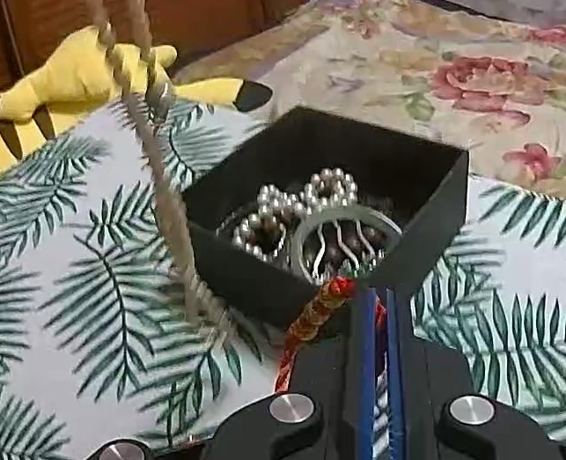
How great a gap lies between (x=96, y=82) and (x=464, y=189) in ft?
2.03

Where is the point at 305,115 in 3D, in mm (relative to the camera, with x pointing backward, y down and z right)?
(-361, -77, 15)

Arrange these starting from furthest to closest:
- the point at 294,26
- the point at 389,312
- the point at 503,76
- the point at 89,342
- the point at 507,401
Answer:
the point at 294,26 → the point at 503,76 → the point at 89,342 → the point at 507,401 → the point at 389,312

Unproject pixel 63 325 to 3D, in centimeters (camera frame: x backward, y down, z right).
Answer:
(-32.3, 6.2, -14.1)

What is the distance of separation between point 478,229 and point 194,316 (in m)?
0.18

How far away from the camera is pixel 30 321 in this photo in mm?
330

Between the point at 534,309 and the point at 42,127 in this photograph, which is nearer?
the point at 534,309

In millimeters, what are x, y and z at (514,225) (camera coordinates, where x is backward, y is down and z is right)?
(-324, -1, 147)

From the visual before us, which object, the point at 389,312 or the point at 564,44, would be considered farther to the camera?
the point at 564,44

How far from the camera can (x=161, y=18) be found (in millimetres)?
1195

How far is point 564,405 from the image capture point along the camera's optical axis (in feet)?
0.74

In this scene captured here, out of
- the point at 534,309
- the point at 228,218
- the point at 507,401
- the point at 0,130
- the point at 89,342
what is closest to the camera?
the point at 507,401

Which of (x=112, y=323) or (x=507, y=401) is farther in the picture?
(x=112, y=323)

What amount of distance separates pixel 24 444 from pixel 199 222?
0.560 ft

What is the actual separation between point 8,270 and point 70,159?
0.14 m

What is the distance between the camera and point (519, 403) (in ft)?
0.77

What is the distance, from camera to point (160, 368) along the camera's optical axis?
11.43 inches

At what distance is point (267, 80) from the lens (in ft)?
3.58

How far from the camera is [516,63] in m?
1.13

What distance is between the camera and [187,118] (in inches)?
19.67

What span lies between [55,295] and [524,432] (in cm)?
33.4

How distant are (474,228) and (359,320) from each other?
0.24 meters

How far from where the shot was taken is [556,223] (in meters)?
0.32
